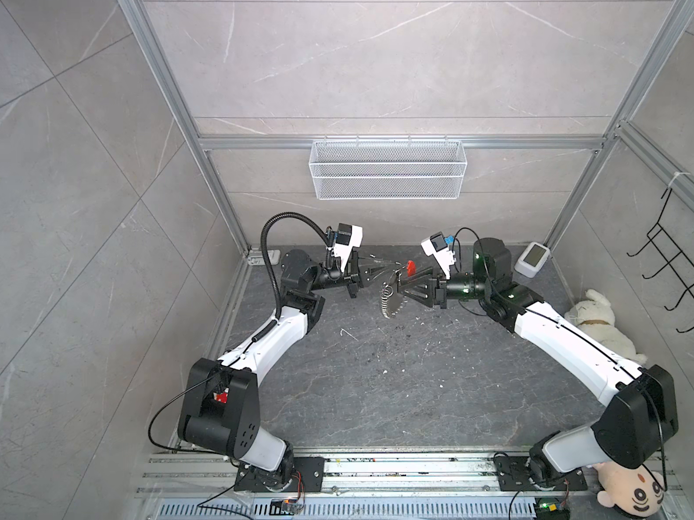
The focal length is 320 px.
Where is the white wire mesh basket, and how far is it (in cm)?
(336, 173), 96.3 cm
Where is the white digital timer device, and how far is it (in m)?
(529, 264), 1.127 m
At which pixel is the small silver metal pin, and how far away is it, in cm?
(342, 329), 100.2 cm
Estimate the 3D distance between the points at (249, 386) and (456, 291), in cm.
41.2
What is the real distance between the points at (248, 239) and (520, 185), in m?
1.01
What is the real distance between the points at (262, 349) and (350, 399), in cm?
43.5
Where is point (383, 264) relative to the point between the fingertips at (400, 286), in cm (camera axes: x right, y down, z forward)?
-3.7, -4.7, -4.7
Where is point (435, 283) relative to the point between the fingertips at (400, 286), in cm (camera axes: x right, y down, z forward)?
6.8, -0.8, -6.2
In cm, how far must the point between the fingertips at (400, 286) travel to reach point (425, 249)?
10.4
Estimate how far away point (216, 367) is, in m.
0.47
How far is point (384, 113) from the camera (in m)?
0.89
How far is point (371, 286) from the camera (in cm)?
68.1
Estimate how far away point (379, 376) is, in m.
0.91
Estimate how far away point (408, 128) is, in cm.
92.2
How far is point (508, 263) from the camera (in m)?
0.59
